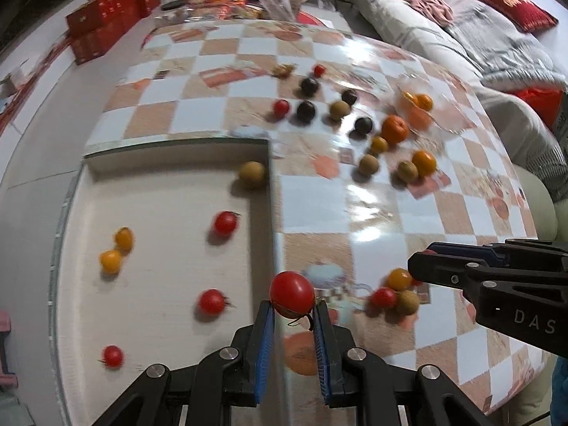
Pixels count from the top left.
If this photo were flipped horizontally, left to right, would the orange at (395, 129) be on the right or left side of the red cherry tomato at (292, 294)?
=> left
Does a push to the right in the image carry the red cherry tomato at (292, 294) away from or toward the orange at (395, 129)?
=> toward
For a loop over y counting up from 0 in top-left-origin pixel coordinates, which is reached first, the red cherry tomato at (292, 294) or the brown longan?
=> the brown longan
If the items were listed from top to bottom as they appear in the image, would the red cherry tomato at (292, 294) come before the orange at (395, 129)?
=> no
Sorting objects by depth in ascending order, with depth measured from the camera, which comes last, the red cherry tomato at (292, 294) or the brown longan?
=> the brown longan
